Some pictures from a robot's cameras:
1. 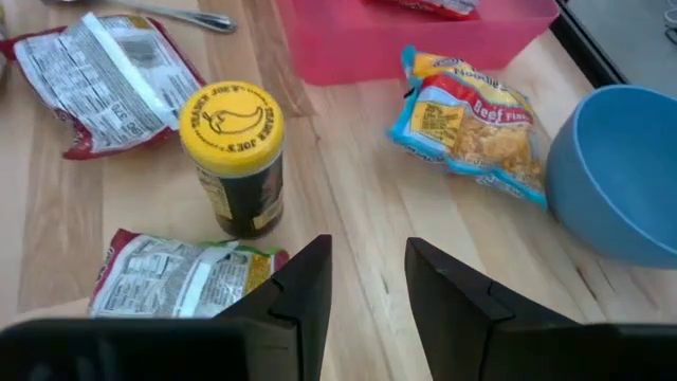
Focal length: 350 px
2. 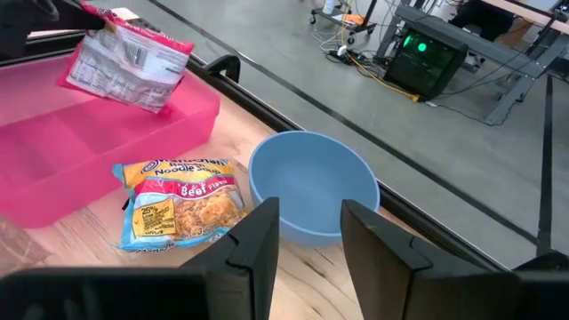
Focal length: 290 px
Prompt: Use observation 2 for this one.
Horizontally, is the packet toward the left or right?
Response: left

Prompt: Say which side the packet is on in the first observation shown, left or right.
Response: right

